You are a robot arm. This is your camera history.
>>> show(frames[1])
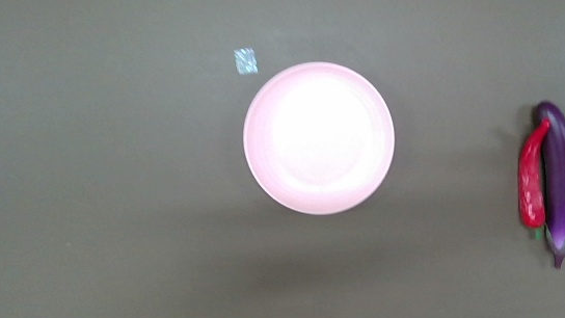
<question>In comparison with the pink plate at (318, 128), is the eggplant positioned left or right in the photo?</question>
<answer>right</answer>
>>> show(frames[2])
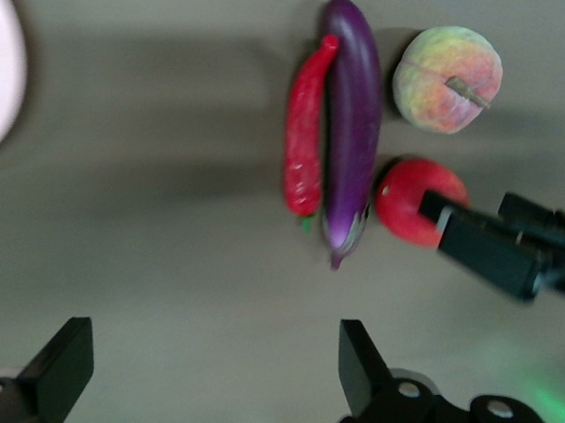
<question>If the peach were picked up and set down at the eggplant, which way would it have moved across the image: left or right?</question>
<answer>left</answer>
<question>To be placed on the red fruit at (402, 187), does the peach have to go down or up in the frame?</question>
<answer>down</answer>
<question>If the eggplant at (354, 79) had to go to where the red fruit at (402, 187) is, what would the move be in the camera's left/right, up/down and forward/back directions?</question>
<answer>right: 54mm, down: 85mm and forward: 44mm</answer>
